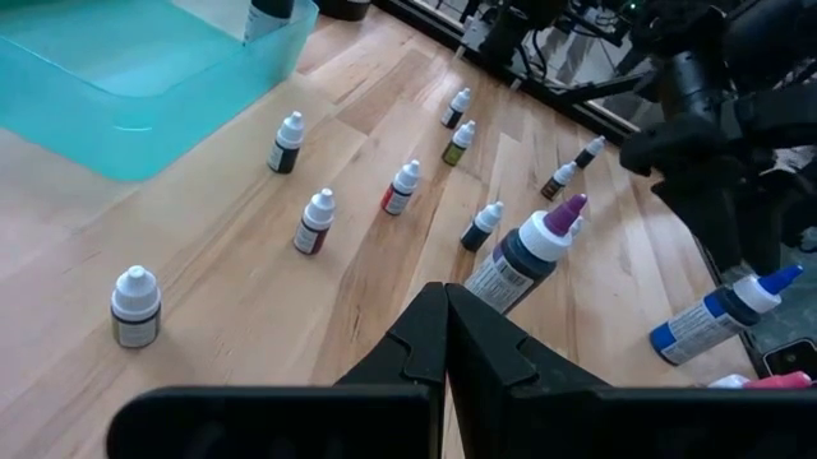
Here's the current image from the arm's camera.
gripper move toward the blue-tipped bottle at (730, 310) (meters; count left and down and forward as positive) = (-0.233, 0.106, 0.178)
